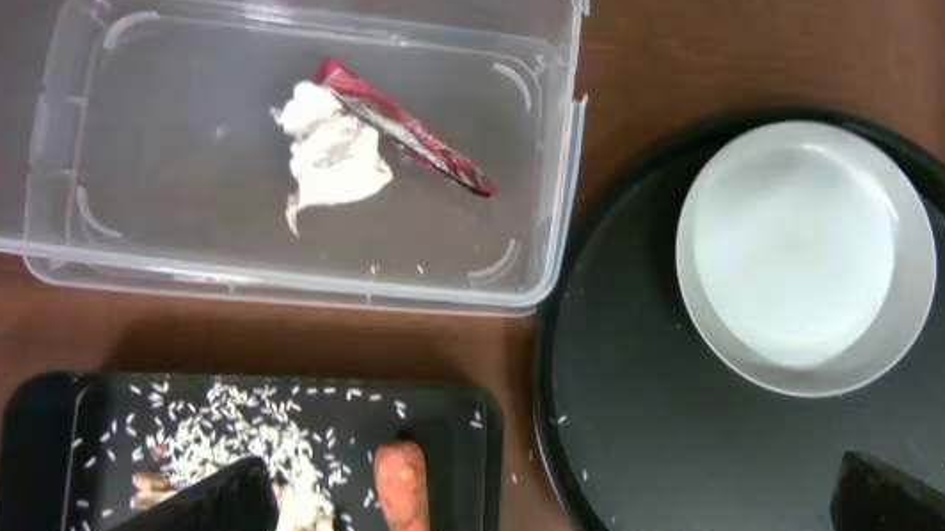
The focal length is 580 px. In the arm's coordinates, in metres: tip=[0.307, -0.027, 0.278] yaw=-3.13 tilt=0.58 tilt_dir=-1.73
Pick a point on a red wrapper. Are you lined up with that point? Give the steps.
Red wrapper: at (407, 130)
Going straight down, the gripper lands at: (508, 382)
Gap right in the picture ≈ -0.064 m
Gap up in the picture ≈ 0.152 m
Picture right, in the arm's axes = (cos(yaw), sin(yaw)) = (cos(-3.13), sin(-3.13)) = (-1.000, -0.012)
Picture up, in the arm's axes = (-sin(yaw), cos(yaw)) = (0.012, -1.000)
Move = gap right * picture right + gap up * picture up = -0.064 * (-1.000, -0.012) + 0.152 * (0.012, -1.000) = (0.066, -0.151) m
Target = tip + move = (0.307, -0.027) + (0.066, -0.151) = (0.373, -0.178) m
Length of the move = sqrt(0.066^2 + (-0.151)^2) = 0.165 m
Lined up (within 0.02 m)? 0.165 >= 0.02, so no
